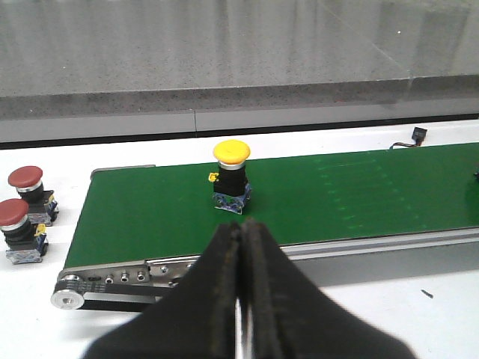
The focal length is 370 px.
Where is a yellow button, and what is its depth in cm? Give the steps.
Location: (232, 151)
Opposite edges: (213, 152), (250, 152)
Span in the image = 250 - 213 = 37 px
True span ~ 3.7 cm
Distance = focal length * true span / span in the image = 370 * 3.7 / 37 = 37.0 cm
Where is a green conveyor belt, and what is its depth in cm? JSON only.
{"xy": [144, 213], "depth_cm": 40.0}
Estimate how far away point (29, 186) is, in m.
0.438
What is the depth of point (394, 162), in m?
0.473
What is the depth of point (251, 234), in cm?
10.5
